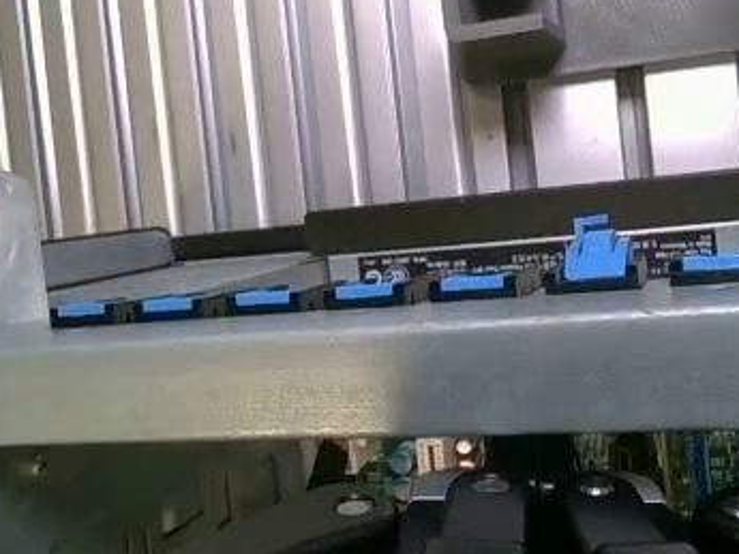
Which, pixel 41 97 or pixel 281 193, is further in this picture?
pixel 41 97

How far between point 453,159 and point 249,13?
0.099 metres

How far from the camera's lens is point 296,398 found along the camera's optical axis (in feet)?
0.440

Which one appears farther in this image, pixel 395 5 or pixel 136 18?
pixel 136 18

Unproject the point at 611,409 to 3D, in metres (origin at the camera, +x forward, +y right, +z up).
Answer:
(0.116, 0.034, -0.018)

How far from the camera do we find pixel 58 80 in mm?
358

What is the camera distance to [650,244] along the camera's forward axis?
0.258 meters

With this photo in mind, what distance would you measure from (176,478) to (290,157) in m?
0.139

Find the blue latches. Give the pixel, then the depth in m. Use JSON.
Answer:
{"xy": [590, 257], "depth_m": 0.146}

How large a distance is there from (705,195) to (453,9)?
0.097m

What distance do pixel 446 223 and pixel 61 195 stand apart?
176 millimetres

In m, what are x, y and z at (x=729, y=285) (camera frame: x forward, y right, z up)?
(0.123, 0.054, -0.001)

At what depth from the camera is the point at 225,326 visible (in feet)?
0.488

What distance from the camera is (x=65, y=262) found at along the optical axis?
0.292 meters

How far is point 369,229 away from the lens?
0.971 feet

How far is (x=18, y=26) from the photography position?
0.362m

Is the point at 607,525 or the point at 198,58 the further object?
the point at 198,58

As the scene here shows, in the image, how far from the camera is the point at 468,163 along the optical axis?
298 mm
